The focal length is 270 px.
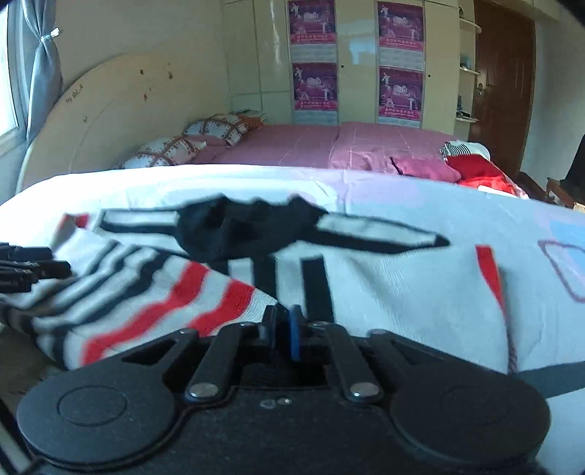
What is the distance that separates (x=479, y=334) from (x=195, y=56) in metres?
2.373

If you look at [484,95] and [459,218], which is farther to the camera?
[484,95]

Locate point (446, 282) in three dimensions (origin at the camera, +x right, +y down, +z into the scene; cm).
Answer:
(11.4, 2.1, 17.5)

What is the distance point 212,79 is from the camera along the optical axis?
1.970m

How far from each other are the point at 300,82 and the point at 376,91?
70.3 centimetres

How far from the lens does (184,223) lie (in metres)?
0.263

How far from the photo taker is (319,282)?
18.8 centimetres

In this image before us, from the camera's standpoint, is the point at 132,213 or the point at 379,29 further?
the point at 379,29

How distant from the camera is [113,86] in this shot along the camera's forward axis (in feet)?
3.317

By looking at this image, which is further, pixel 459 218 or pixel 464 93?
pixel 464 93

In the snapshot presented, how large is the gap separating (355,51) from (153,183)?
93.82 inches

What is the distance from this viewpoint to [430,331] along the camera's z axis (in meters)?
0.148

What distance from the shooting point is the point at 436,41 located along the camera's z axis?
1.600 m

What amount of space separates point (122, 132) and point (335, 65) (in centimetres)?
186.1

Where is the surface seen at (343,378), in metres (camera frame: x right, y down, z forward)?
(0.013, 0.031, 0.062)

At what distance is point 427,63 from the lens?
69.64 inches

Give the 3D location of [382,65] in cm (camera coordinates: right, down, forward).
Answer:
(81.9, -165.8, 190.2)

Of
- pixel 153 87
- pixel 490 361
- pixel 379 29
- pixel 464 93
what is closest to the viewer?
pixel 490 361

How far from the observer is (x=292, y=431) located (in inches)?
1.85

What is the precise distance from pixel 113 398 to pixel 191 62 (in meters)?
2.281

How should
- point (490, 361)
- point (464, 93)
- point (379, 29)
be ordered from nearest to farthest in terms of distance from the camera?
1. point (490, 361)
2. point (379, 29)
3. point (464, 93)

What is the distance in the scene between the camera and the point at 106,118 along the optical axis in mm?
1046

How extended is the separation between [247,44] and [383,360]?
280.8cm
